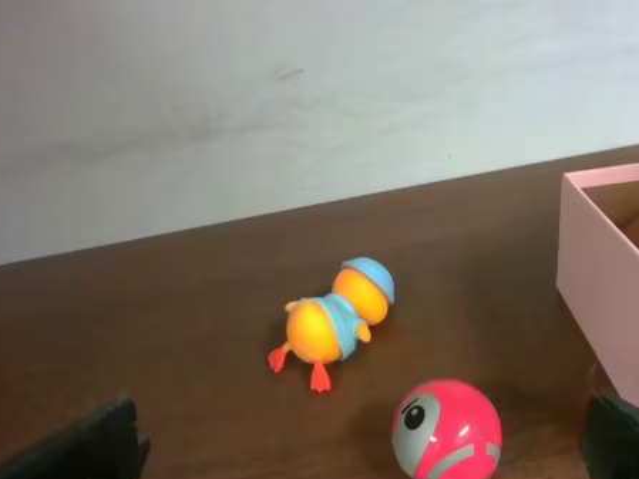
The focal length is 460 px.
Input: For alignment with the ball at <446, 431>, how should the TCP move sideways and vertically in the tool frame?
Output: Right: 3.9cm, down: 10.3cm
Input: How far is the orange-and-blue duck toy at <329, 320> beyond where the jaws currently end, along the gripper axis?
Output: 21.0cm
Input: teleop check: sideways distance from claw to the orange-and-blue duck toy at <329, 320>?
Output: Left: 2.8cm
